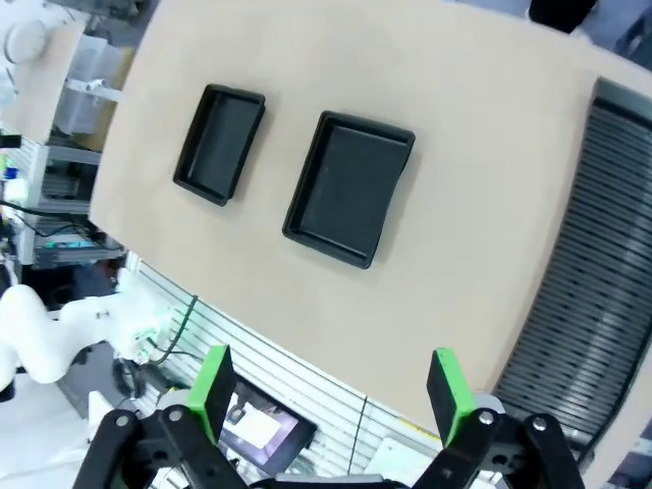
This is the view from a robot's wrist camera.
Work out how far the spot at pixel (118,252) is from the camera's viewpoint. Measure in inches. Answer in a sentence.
The camera is separated from the spot at pixel (118,252) by 79.5 inches.

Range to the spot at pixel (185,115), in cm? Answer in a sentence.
From where the picture was taken, the spot at pixel (185,115) is about 63.7 centimeters away.

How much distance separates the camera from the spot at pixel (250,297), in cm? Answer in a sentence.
The distance from the camera to the spot at pixel (250,297) is 58.7 centimeters.

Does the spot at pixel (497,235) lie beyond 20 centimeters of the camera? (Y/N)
Y

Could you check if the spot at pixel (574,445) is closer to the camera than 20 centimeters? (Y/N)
N

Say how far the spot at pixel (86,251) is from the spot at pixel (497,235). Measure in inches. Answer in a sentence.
As the crow flies, the spot at pixel (86,251) to the spot at pixel (497,235) is 82.1 inches.

